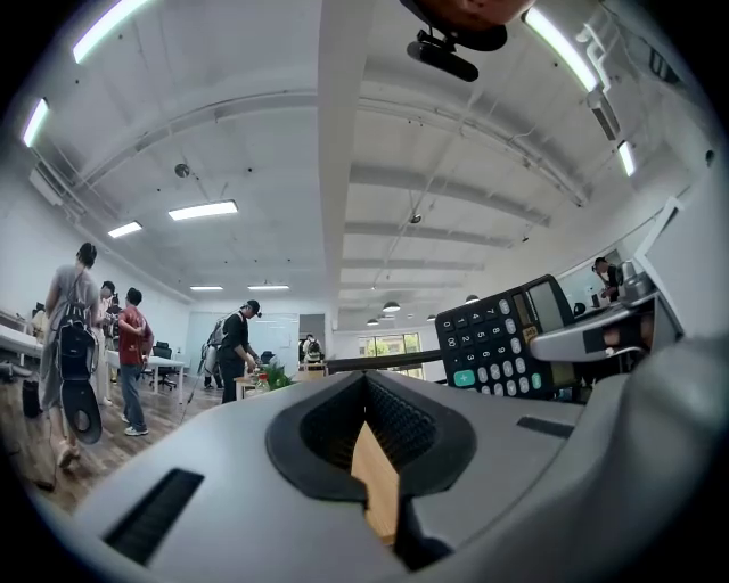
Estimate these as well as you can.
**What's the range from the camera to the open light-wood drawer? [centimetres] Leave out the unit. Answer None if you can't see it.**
None

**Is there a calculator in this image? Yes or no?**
yes

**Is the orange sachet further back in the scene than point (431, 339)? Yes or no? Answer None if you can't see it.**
None

